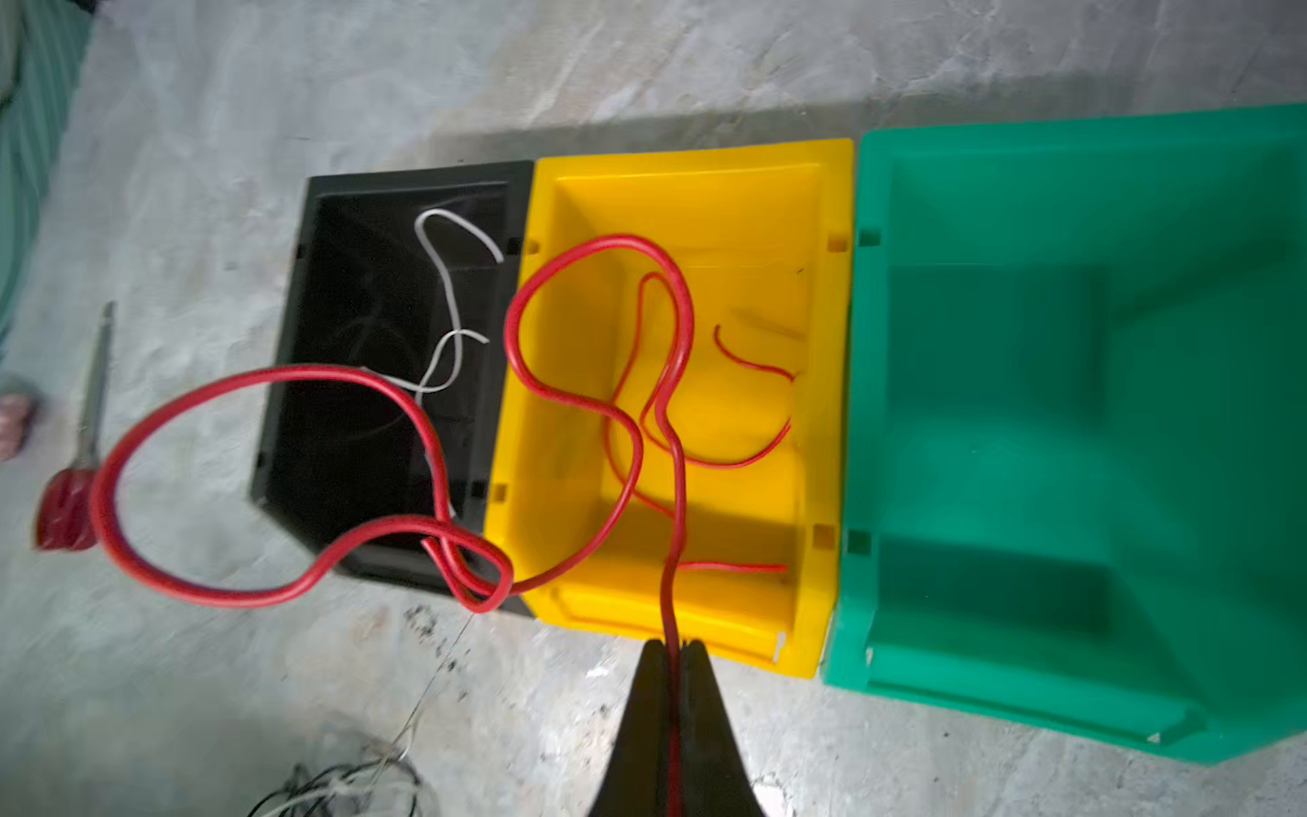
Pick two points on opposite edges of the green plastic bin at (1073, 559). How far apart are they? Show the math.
Actual span: about 18.2 cm
Edge pixels: (1065, 122), (1065, 731)
Apparent span = 731 - 122 = 609 px
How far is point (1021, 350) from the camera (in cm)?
19.8
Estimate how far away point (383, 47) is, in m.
0.324
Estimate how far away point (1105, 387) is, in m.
0.188
